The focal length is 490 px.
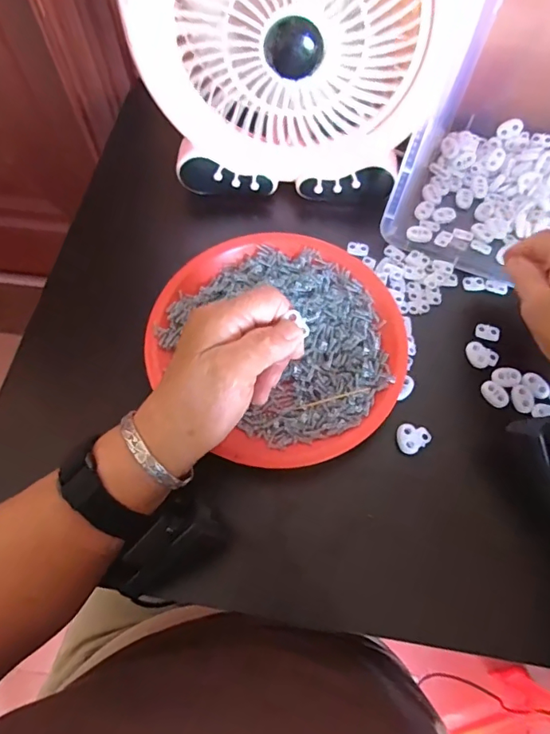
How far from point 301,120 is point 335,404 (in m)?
0.233

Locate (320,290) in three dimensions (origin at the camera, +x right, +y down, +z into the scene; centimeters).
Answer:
(3.7, -6.4, 40.4)

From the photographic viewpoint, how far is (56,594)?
28.4 cm

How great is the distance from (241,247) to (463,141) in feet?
0.804

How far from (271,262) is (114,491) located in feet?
0.753

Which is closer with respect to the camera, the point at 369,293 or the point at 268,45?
the point at 268,45

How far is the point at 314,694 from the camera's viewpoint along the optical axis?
276 millimetres

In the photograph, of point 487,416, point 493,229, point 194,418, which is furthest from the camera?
point 493,229

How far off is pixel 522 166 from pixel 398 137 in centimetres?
13.9

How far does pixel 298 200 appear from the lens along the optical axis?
46.7 centimetres

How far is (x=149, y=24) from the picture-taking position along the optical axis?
34.6cm

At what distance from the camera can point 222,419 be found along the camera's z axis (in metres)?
0.263

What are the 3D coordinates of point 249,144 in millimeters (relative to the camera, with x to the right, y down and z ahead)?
(-22, -192, 420)

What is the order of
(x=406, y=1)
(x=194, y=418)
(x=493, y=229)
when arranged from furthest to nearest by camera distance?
1. (x=493, y=229)
2. (x=406, y=1)
3. (x=194, y=418)

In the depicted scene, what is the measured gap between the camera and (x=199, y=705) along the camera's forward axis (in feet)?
0.835

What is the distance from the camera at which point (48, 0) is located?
466 mm

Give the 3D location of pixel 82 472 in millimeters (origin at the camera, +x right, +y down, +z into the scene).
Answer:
(-107, 59, 269)

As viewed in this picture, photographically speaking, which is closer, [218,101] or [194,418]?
[194,418]

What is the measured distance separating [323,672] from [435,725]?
0.147 m

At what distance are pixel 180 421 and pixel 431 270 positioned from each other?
279mm

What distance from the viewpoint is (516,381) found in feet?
1.270

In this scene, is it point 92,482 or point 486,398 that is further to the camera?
point 486,398

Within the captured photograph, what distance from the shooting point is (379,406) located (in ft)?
1.162
